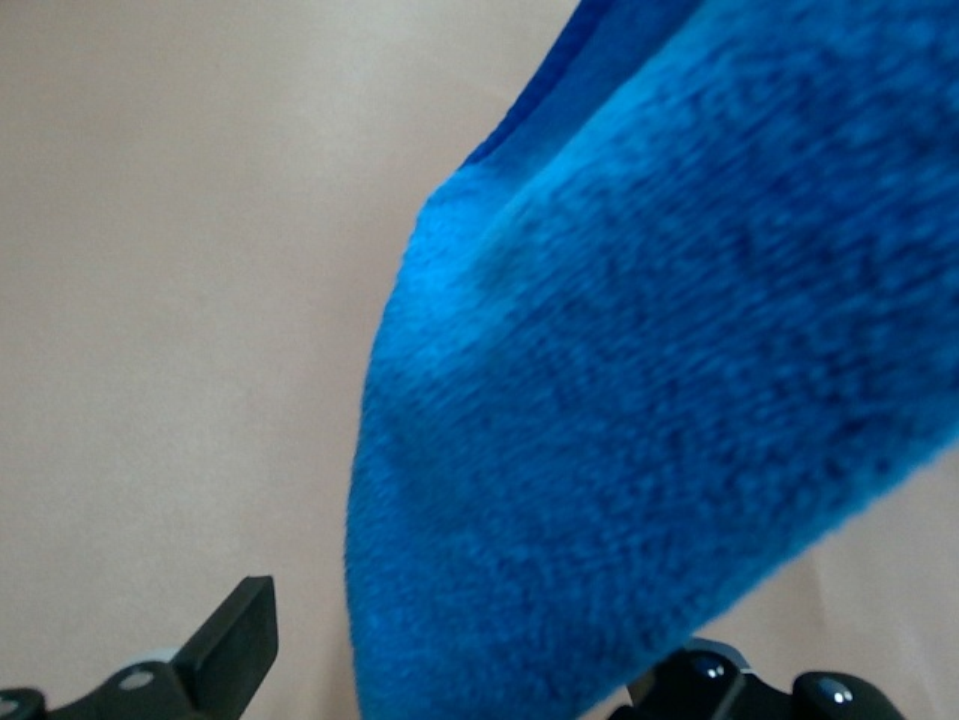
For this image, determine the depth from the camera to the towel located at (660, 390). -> 121 millimetres
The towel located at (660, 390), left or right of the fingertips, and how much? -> right: 47 millimetres
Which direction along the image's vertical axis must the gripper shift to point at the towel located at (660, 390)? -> up
